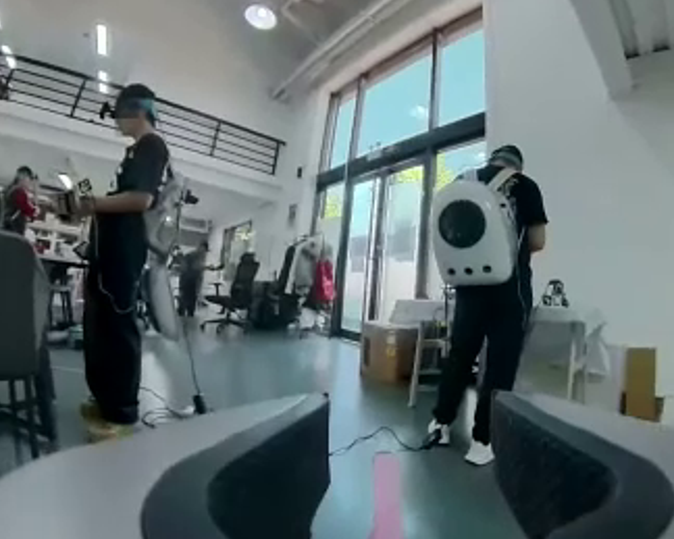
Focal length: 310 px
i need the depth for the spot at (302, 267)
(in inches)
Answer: Around 173.6 inches.
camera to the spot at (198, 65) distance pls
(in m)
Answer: I'd say 4.808 metres.
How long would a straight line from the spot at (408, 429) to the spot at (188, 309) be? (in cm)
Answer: 476.2 centimetres or so.
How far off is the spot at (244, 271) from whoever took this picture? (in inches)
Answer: I'd estimate 179.6 inches.
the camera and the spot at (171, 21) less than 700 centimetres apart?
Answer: yes
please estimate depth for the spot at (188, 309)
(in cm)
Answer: The spot at (188, 309) sits about 532.7 centimetres away.
